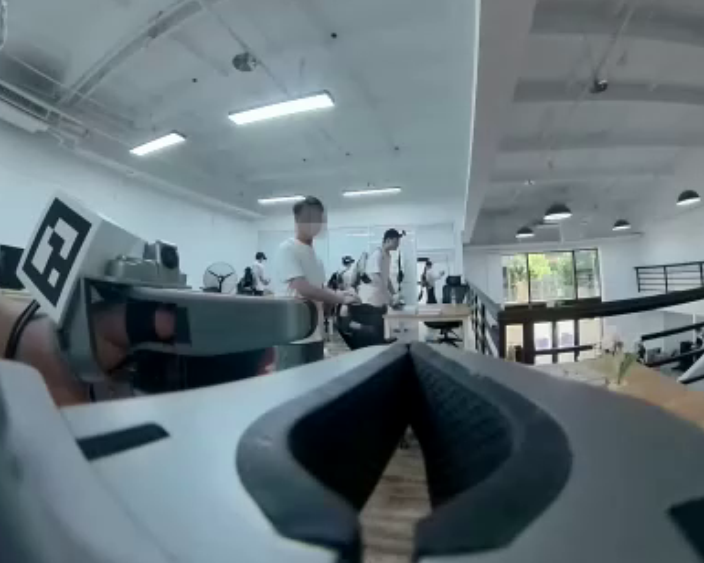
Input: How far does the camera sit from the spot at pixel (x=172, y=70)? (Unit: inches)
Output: That's 106.3 inches.
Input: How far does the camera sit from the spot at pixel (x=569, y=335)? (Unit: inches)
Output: That's 277.5 inches.
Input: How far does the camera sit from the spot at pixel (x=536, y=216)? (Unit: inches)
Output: That's 225.0 inches.
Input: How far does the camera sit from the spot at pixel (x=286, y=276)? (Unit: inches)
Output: That's 66.9 inches.
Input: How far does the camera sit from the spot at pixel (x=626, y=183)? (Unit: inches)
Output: That's 175.3 inches.
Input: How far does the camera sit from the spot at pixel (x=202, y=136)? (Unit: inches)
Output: That's 177.3 inches.
